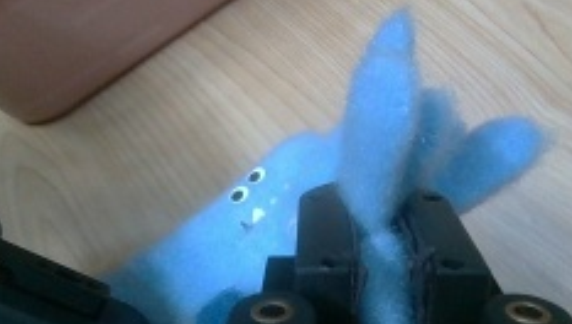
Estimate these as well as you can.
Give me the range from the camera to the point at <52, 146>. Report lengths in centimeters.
27.1 cm.
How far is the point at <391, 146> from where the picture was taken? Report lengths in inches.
3.8 in.
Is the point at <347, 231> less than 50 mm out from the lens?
No.
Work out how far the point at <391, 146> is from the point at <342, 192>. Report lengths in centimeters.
1.3 cm.
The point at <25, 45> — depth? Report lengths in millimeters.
245 mm.
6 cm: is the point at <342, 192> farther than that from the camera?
Yes.
